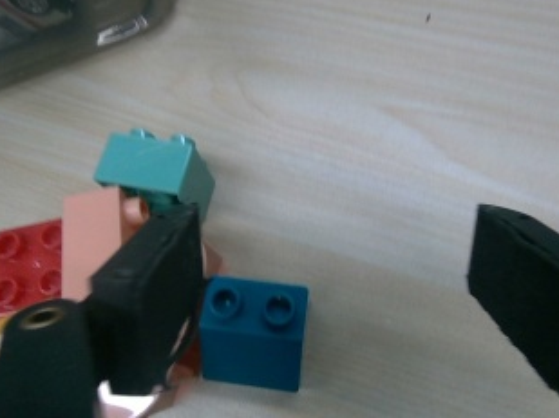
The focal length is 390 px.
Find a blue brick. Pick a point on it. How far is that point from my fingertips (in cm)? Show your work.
Where the fingertips would meet: at (332, 223), depth ≈ 11.2 cm
Blue brick: at (255, 310), depth ≈ 11.7 cm
Ahead = object depth - fingertip depth = 11.7 - 11.2 = 0.5 cm
Right of the fingertips ≈ -2.2 cm
Down from the fingertips ≈ 2.6 cm
Total distance = √(ahead² + right² + down²) = √(0.5² + (-2.2)² + 2.6²) = 3.4 cm
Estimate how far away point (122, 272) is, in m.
0.07
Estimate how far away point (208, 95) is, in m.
0.18
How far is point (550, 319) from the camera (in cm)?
7.0
